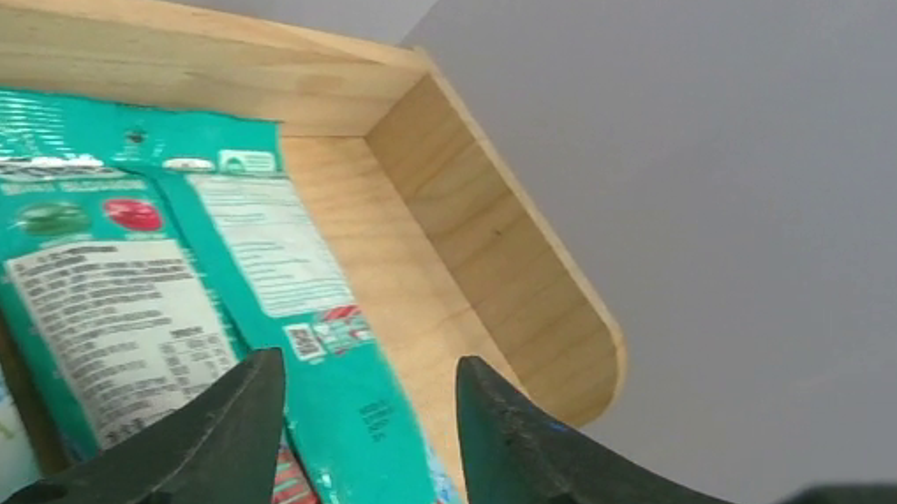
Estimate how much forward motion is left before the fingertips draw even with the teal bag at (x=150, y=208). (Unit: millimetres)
About 62 millimetres.

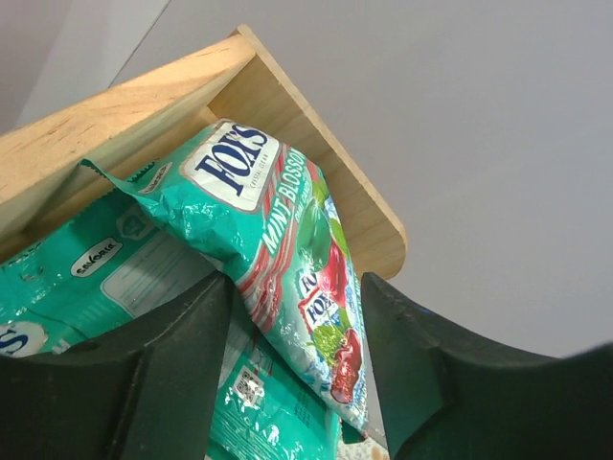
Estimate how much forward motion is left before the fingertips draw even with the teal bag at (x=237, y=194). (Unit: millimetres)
About 24 millimetres.

